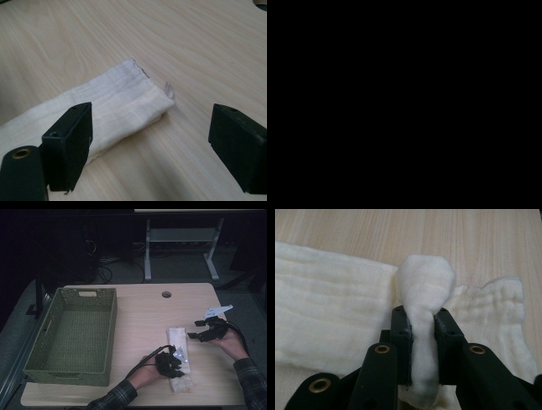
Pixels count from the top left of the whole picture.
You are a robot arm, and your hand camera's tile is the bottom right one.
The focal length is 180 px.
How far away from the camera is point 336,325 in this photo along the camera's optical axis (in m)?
0.112

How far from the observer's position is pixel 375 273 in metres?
0.129

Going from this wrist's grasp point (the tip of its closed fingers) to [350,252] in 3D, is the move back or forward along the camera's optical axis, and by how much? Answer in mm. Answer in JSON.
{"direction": "forward", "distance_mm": 19}

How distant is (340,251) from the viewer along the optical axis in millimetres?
131

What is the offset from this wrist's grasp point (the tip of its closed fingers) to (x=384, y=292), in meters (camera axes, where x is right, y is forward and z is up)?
(-0.021, 0.001, 0.018)

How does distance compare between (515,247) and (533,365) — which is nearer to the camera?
(533,365)

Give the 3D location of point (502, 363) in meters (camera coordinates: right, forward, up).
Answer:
(0.031, 0.062, -0.018)

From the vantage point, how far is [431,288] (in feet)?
0.329

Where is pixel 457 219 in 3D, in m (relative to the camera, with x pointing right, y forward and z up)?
(0.042, 0.157, 0.077)

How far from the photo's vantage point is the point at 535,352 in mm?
124

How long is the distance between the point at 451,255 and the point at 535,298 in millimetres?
71

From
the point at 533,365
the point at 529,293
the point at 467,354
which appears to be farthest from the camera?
the point at 529,293

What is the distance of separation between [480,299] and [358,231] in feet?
0.337

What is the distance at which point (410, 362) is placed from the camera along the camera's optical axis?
83 mm

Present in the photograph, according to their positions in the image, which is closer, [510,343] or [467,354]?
[467,354]

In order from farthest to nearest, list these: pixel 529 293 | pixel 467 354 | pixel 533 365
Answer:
1. pixel 529 293
2. pixel 533 365
3. pixel 467 354

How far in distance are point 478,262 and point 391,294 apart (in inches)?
3.11

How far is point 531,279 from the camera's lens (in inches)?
5.69

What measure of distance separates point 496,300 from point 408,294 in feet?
0.179

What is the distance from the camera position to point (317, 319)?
0.368ft

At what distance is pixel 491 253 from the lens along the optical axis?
0.148 meters

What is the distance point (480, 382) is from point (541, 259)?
0.482ft

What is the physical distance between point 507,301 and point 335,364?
0.109 meters

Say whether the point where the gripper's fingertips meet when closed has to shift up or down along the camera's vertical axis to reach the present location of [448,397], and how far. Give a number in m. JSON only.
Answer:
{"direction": "down", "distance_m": 0.034}

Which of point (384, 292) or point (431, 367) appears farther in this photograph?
point (384, 292)

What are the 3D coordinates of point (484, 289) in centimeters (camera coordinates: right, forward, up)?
(5.0, 12.1, 1.3)

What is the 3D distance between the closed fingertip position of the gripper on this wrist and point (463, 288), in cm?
3.5
